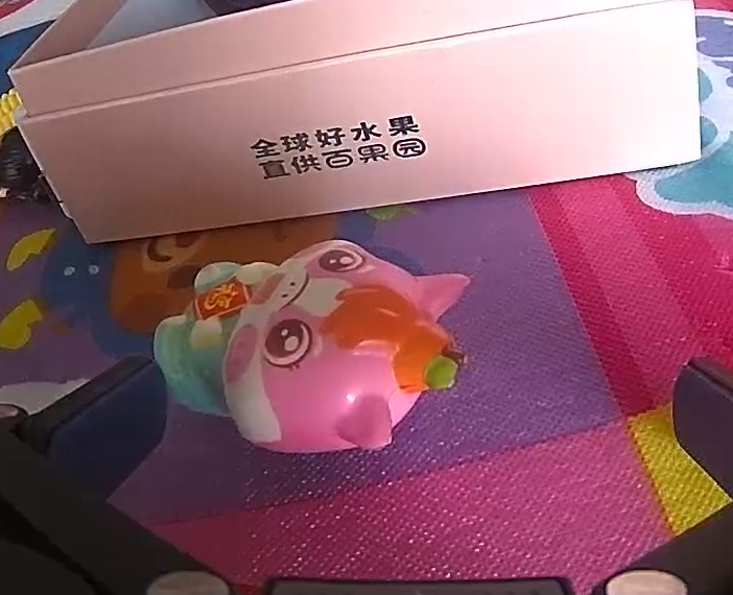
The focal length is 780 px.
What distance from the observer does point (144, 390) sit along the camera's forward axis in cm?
11.6

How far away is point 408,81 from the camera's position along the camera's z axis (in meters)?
0.19

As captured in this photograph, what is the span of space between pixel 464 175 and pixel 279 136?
53mm

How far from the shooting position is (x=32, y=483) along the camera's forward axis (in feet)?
0.25

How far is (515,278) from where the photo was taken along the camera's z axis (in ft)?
0.63

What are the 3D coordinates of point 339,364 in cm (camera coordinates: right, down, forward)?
(-0.4, 1.1, 12.2)

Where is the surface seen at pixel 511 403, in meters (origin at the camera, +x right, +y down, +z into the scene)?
(0.031, 0.023, 0.167)

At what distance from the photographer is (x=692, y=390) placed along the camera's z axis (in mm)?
116

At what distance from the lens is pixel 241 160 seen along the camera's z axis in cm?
21.6

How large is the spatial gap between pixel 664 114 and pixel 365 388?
0.12 m

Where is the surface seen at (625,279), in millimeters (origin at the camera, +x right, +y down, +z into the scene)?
(62, -3, 181)

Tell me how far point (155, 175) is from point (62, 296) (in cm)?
5.4

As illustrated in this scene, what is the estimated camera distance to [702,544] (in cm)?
6.4

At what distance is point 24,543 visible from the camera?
2.84 inches

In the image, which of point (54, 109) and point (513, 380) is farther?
point (54, 109)

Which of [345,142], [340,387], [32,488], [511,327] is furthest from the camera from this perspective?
[345,142]

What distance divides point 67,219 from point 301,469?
15.3cm

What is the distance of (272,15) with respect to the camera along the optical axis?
0.19m

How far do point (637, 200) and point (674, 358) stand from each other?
0.06m

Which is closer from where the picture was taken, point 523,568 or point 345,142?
point 523,568

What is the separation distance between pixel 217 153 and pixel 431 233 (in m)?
0.06

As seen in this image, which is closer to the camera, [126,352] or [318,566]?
[318,566]

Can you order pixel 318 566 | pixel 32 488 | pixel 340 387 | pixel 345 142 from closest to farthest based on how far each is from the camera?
pixel 32 488, pixel 340 387, pixel 318 566, pixel 345 142
